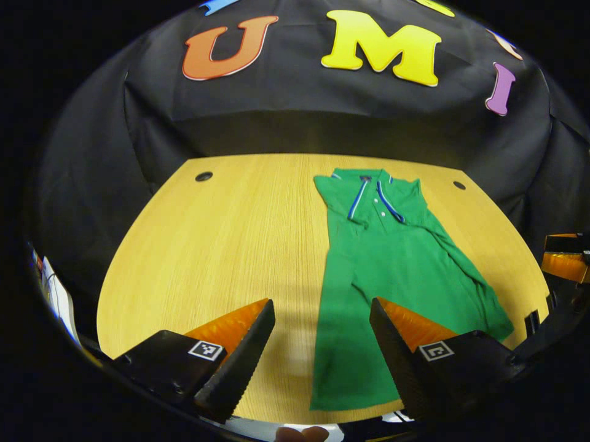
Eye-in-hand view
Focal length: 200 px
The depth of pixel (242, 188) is 17.2 inches.
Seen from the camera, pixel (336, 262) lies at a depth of 10.7 inches.
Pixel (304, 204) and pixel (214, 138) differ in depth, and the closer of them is pixel (304, 204).
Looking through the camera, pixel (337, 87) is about 15.4 inches away.
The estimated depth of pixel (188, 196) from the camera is 16.9 inches.
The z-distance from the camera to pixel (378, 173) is 18.4 inches.
